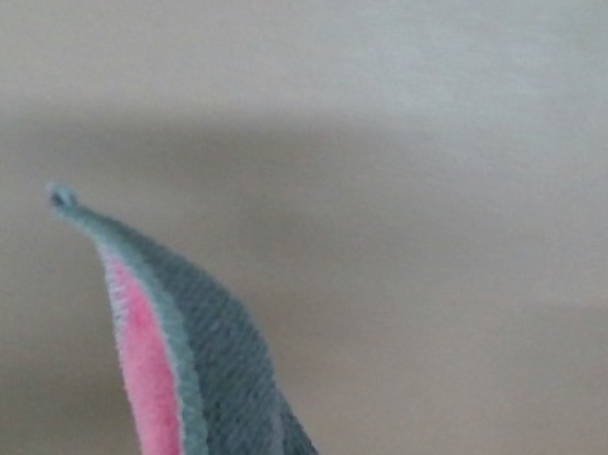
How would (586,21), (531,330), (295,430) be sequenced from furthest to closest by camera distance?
1. (531,330)
2. (586,21)
3. (295,430)

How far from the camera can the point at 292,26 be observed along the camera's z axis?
0.372m

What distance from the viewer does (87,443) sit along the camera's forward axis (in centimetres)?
41.5

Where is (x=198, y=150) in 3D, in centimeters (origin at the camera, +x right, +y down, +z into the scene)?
(-5.7, -4.1, 38.5)

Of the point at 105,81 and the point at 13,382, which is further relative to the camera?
the point at 13,382

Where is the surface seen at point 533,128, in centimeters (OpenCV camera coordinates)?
(11.9, -5.1, 37.5)

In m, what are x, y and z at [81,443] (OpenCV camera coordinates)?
(-0.132, 0.128, 0.415)

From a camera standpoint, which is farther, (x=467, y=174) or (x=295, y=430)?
(x=467, y=174)

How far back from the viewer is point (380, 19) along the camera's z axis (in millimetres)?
369

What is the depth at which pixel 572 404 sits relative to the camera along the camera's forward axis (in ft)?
1.305

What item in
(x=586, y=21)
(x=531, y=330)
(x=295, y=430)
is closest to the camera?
(x=295, y=430)

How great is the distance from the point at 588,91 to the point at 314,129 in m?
0.142

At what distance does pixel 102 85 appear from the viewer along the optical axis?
38.1 centimetres

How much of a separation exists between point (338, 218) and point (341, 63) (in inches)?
3.19

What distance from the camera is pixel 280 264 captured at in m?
0.393

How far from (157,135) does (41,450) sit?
0.660ft

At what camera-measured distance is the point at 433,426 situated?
403mm

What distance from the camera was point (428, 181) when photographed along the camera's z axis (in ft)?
1.252

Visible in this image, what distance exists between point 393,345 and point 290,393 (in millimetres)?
65

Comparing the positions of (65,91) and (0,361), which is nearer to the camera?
(65,91)

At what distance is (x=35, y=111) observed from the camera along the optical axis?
1.262ft

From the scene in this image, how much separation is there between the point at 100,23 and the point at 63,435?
0.237 meters
